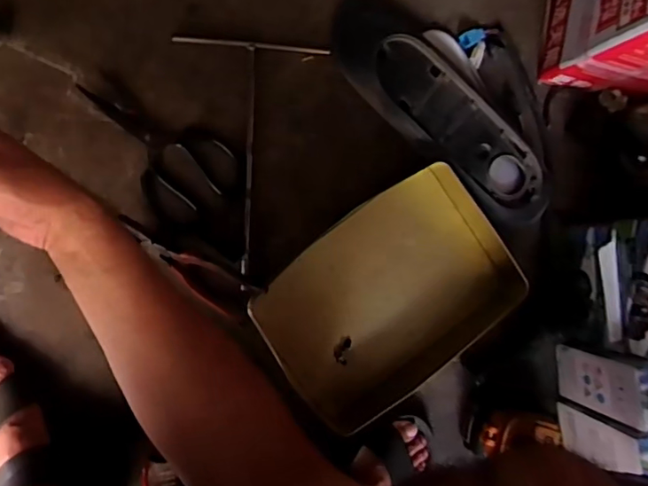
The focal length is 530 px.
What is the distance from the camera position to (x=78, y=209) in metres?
0.37

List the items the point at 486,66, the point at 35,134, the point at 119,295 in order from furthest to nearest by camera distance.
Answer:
the point at 486,66, the point at 35,134, the point at 119,295

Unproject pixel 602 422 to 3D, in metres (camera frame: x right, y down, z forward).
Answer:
(0.349, 0.226, 0.698)

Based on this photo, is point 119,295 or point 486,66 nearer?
point 119,295

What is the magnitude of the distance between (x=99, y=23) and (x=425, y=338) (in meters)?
0.56

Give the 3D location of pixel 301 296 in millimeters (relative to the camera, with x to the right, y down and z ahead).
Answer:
(-29, 69, 682)

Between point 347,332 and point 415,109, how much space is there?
0.971ft

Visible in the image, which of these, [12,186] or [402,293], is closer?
[12,186]

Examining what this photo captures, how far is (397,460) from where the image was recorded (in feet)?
2.26

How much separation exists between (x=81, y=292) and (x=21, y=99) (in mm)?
343

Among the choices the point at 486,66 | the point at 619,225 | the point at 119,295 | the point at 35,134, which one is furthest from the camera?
the point at 486,66

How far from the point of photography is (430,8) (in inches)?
28.43

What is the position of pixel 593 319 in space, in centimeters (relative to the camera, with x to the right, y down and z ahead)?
(34.6, 9.9, 71.4)

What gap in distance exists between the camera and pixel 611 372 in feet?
2.22

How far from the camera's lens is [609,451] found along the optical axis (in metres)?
0.69

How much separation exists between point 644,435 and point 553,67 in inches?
18.42

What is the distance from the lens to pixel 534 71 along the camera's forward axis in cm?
75.9

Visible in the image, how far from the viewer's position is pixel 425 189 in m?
0.69

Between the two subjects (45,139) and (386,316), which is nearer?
(45,139)

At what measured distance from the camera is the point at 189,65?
642 millimetres

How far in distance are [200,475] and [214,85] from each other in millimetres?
457

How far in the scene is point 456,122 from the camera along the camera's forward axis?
68.2 cm

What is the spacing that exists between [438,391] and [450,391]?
16 mm
